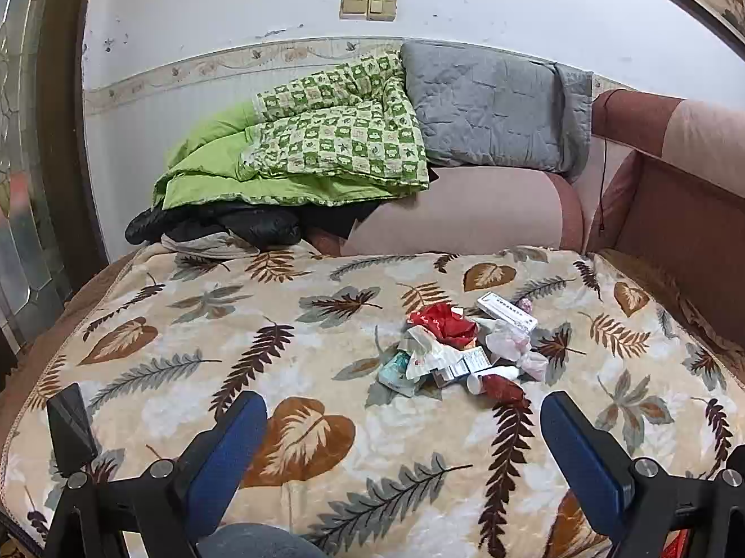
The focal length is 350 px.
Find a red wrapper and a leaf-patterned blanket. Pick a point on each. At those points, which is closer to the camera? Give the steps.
Red wrapper: at (451, 329), depth ~ 49.9 cm
Leaf-patterned blanket: at (441, 499), depth ~ 31.1 cm
Comparison: 31.1 < 49.9
Closer: leaf-patterned blanket
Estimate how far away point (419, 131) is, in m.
0.79
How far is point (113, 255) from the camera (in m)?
0.95
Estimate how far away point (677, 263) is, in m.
0.71
